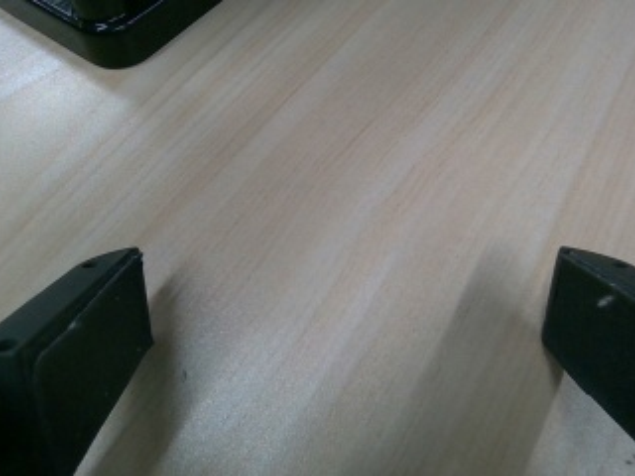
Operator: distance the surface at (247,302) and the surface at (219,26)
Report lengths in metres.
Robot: 0.099
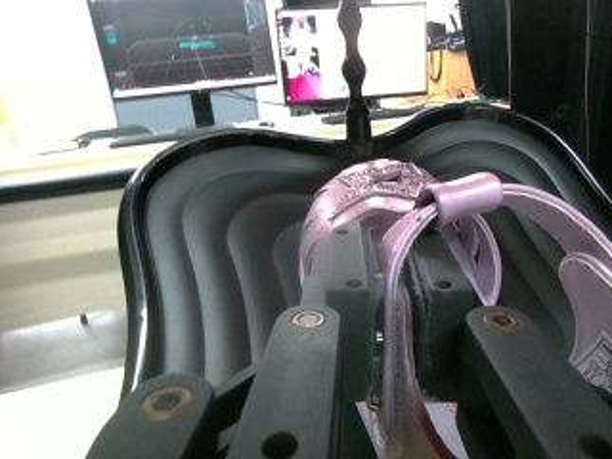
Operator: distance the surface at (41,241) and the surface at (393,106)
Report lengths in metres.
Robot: 1.276
